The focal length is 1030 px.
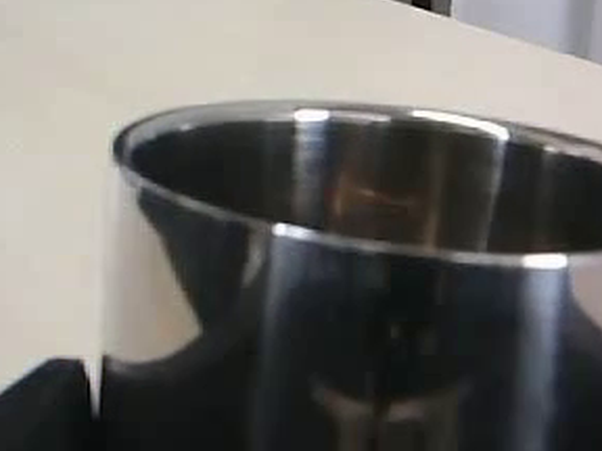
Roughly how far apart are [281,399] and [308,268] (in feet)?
0.039

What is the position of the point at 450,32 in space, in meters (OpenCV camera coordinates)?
(0.071, -0.092, 0.482)

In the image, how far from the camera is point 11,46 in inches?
19.03

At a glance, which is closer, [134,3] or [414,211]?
[414,211]

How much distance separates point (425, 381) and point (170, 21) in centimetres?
44.2

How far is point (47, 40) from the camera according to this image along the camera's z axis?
48.8 cm

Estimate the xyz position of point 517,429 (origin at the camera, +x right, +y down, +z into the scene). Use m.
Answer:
(0.019, 0.017, 0.088)

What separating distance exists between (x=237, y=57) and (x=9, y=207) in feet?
0.485

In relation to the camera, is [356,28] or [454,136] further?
[356,28]

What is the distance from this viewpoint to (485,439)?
0.287 ft

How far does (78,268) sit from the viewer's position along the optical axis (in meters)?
0.318

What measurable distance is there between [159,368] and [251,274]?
15 millimetres

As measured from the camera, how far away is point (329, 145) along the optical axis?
142 mm

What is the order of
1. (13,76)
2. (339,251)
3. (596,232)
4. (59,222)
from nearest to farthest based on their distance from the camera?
(339,251) < (596,232) < (59,222) < (13,76)

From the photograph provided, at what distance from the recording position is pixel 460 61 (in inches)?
17.76

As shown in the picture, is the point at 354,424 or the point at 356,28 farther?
the point at 356,28

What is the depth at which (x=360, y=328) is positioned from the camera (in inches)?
3.31

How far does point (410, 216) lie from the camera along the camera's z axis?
14.4 centimetres

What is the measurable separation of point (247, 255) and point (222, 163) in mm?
51

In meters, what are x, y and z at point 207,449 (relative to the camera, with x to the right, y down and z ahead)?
(-0.008, 0.020, 0.092)

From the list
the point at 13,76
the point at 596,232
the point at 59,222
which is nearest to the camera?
the point at 596,232

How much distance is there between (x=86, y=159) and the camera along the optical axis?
0.380 m

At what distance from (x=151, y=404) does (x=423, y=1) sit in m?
0.973
